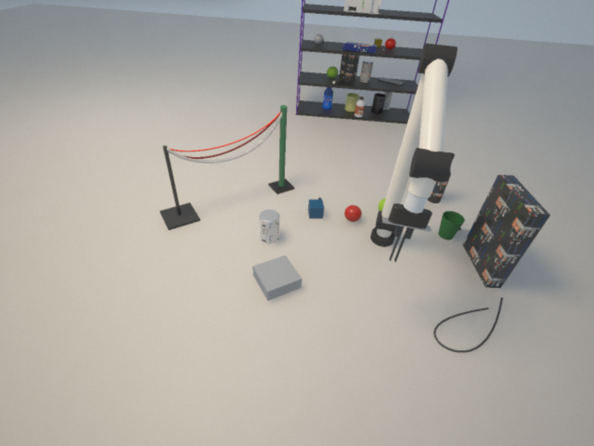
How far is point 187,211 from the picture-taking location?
1339mm

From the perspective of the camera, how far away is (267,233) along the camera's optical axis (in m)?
1.204

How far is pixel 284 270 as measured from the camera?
42.57 inches

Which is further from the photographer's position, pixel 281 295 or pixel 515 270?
pixel 515 270

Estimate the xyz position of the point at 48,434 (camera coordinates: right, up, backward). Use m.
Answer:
(-0.546, -0.464, -0.735)

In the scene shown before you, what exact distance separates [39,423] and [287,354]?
58.1 cm

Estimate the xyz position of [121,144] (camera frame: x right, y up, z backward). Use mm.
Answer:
(-929, 414, -1766)

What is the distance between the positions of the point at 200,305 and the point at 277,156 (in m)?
0.971

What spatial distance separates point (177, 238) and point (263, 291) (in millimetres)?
411

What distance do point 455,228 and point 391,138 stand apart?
0.902 metres

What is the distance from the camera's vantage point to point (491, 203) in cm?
112.1

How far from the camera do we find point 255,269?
1078mm

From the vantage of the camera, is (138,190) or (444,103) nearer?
(444,103)

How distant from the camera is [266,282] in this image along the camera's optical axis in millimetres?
1042

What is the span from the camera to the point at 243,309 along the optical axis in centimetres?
101.2

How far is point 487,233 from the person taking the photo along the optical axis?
1.133 m

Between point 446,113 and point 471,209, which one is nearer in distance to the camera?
point 471,209
